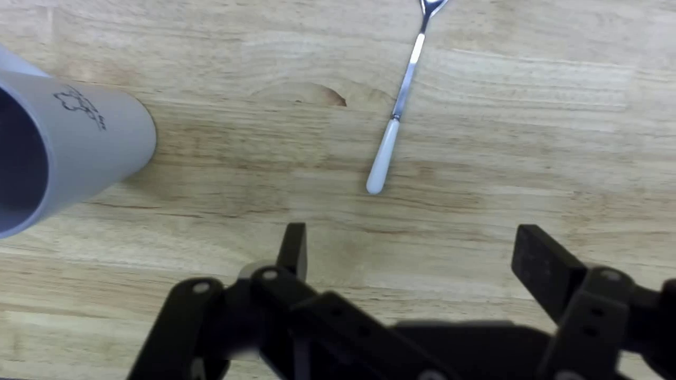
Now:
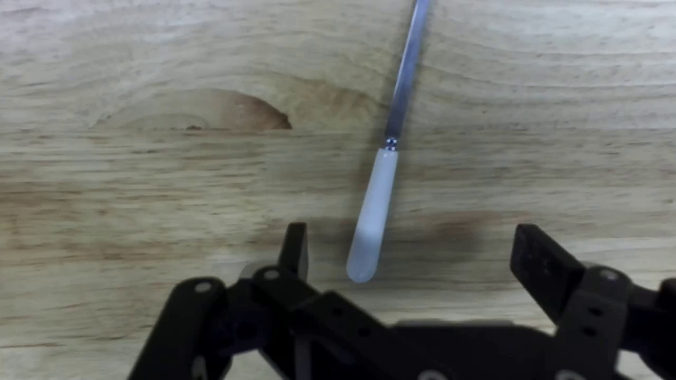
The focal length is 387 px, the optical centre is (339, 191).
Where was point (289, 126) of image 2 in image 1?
[345, 105]
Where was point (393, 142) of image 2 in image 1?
[397, 117]
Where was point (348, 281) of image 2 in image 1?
[367, 193]
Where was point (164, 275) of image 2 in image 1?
[266, 181]
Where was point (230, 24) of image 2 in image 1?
[324, 53]
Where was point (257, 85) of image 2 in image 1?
[332, 83]
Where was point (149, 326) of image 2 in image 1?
[252, 211]
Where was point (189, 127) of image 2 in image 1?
[296, 101]
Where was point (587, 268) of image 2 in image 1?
on the gripper
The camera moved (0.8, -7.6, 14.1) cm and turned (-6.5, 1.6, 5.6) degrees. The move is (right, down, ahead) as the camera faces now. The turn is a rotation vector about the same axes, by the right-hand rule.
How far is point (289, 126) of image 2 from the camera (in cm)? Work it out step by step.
In image 1: (345, 105)
Lens distortion: small
With the camera's turn undone = (345, 105) rotated by (6.5, -1.6, -5.6) degrees = (323, 58)
Disparity in y = 58 - 126 = -68 px
Pixels from centre = 58 - 191 = -133 px
Depth = (focal length * move down - pixels from centre * move ahead) / disparity = (387 * (-7.6) - (-133) * 14.1) / (-68) = (-2941.2 - (-1875.3)) / (-68) = -1065.9 / (-68) = 15.7 cm
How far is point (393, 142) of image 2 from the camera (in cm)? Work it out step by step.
In image 1: (397, 117)
Lens distortion: small
With the camera's turn undone = (397, 117) rotated by (6.5, -1.6, -5.6) degrees = (378, 66)
Disparity in y = 66 - 142 = -76 px
Pixels from centre = 66 - 191 = -125 px
Depth = (focal length * move down - pixels from centre * move ahead) / disparity = (387 * (-7.6) - (-125) * 14.1) / (-76) = (-2941.2 - (-1762.5)) / (-76) = -1178.7 / (-76) = 15.5 cm
